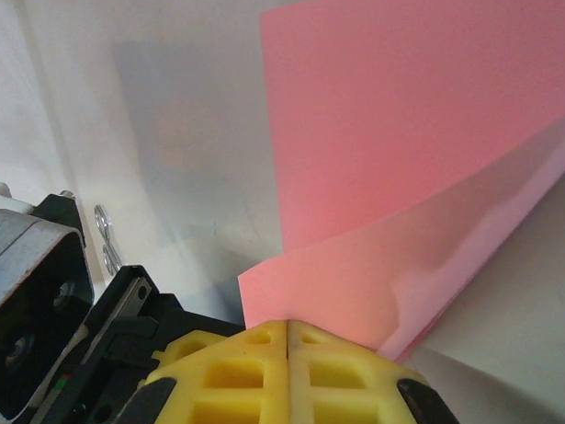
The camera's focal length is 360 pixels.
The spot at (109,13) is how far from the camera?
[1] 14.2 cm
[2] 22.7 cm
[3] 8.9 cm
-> 2
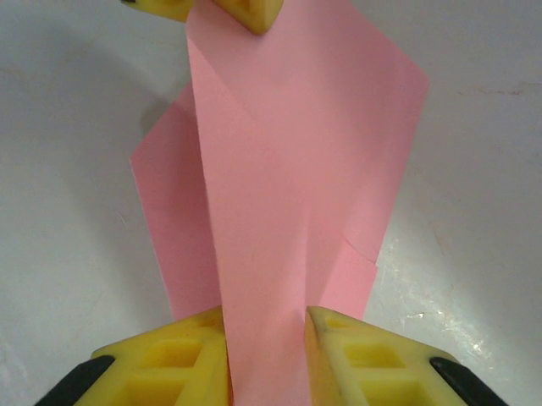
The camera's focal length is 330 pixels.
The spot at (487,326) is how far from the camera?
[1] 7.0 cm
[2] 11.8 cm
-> 2
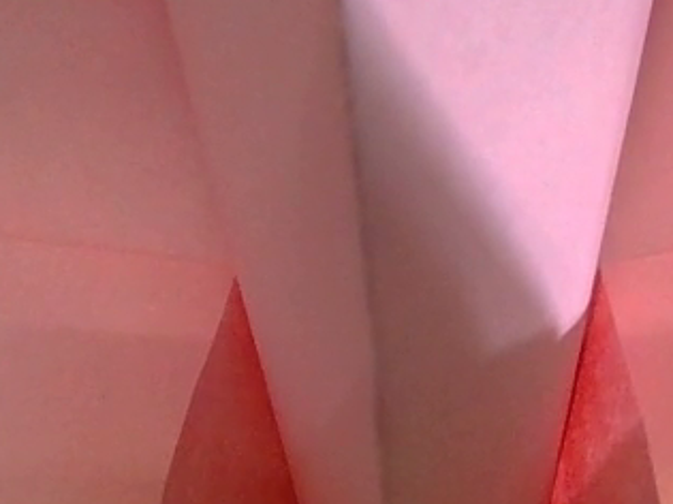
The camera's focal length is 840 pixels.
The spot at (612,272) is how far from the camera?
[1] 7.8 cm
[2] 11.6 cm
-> 1
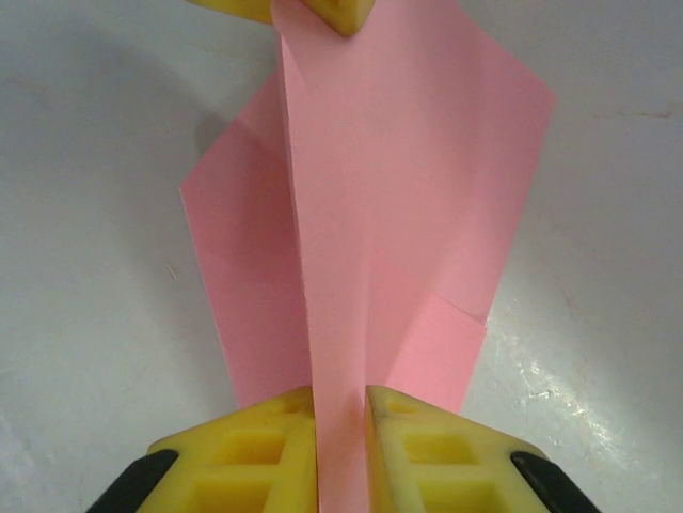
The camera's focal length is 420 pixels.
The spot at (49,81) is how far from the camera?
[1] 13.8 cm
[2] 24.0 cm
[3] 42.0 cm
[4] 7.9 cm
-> 1
